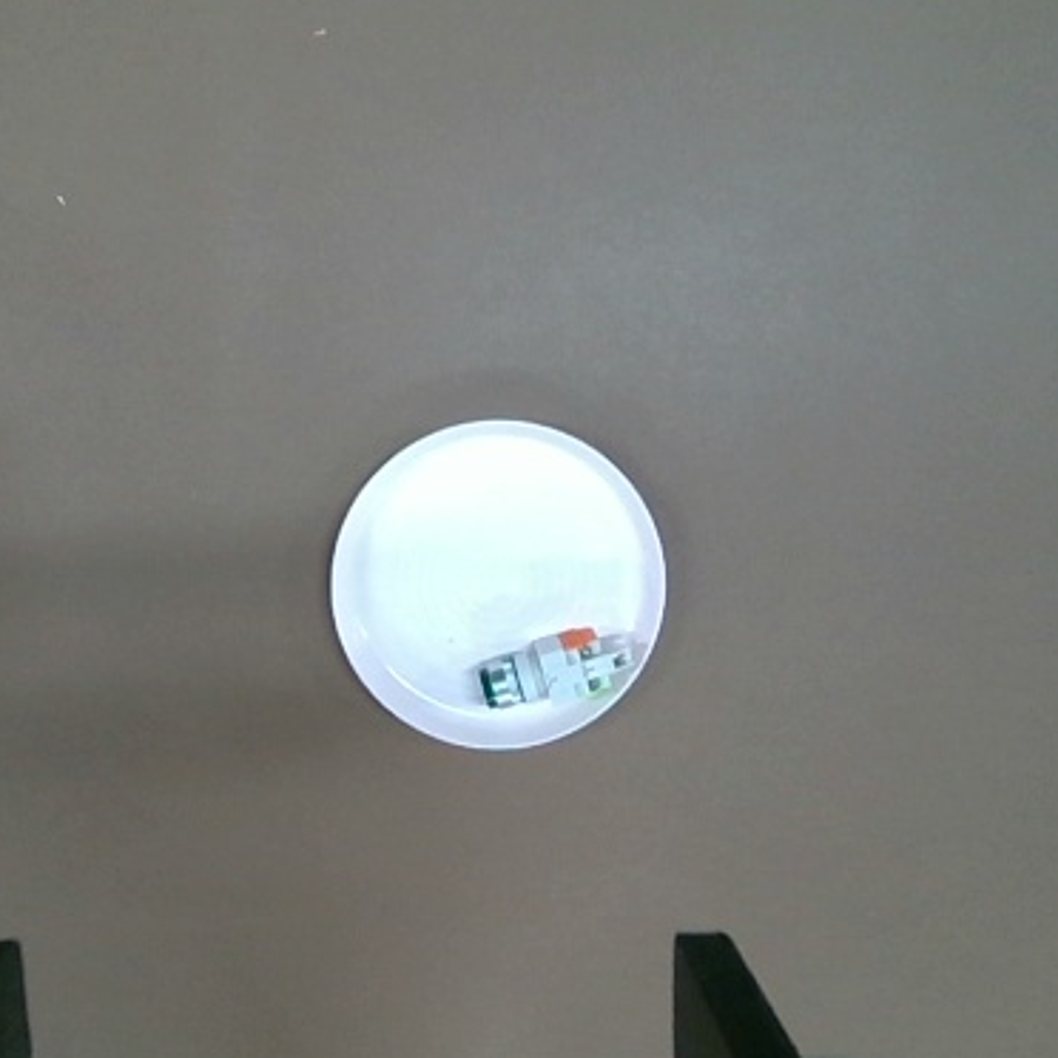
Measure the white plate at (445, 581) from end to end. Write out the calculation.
True size ≈ 18.5 cm
Endpoints: (331, 585), (664, 585)
Apparent size = 664 - 331 = 333 px
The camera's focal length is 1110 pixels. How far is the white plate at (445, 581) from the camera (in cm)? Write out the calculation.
Distance = focal length * true size / apparent size = 1110 * 18.5 / 333 = 61.7 cm
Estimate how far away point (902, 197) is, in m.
0.590
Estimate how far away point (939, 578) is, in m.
0.618
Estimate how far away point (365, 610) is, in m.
0.622
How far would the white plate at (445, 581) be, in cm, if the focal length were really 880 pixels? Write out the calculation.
Distance = focal length * true size / apparent size = 880 * 18.5 / 333 = 48.9 cm
